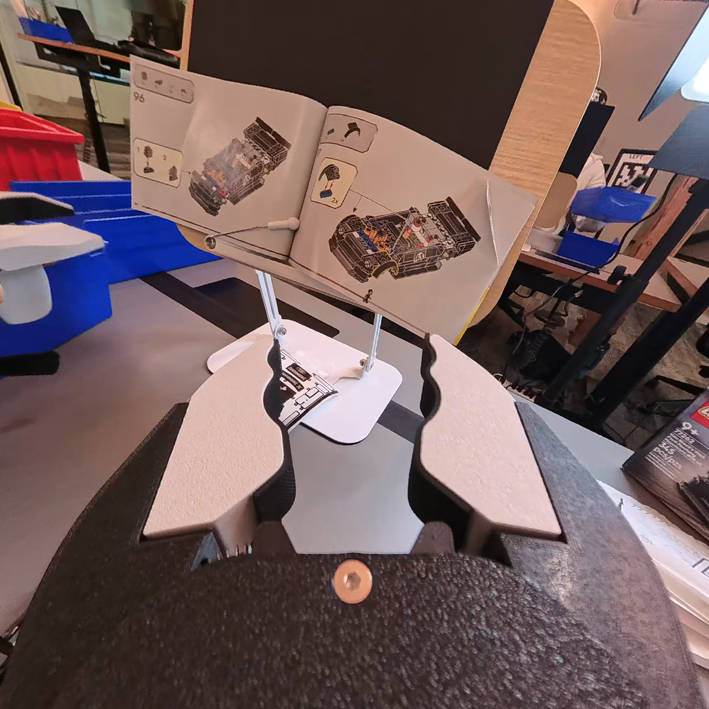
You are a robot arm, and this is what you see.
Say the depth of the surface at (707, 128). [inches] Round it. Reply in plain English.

From the viewpoint of this photo, the surface at (707, 128) is 16 in away.

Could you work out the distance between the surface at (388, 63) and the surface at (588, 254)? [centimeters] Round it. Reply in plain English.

distance from the surface at (388, 63) to the surface at (588, 254) is roughly 150 cm

